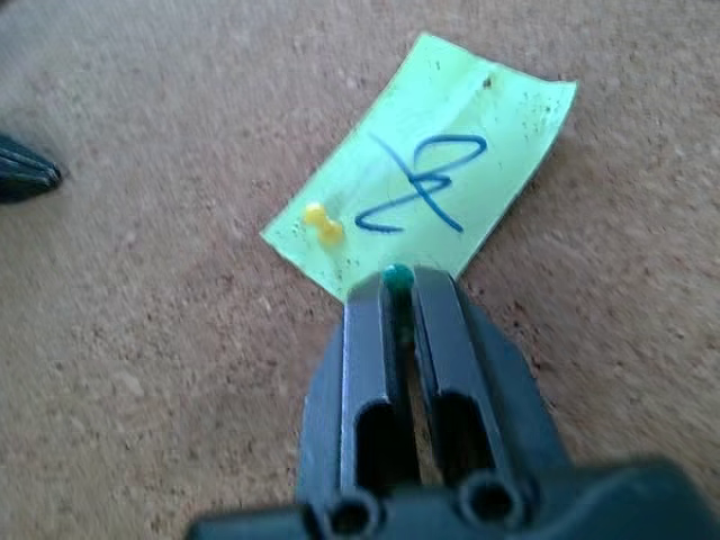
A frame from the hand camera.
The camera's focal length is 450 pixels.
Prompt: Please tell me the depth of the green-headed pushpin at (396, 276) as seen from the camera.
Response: 0.11 m

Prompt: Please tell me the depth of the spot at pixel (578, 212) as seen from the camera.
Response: 0.11 m

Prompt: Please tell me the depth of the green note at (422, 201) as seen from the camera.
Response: 0.12 m

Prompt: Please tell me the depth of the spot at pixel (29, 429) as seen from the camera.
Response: 0.12 m

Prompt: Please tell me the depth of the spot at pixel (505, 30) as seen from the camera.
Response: 0.14 m

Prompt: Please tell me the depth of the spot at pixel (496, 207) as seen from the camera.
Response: 0.11 m

